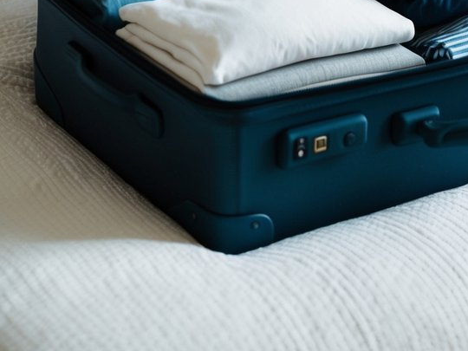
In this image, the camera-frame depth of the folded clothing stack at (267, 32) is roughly 2.1 m.
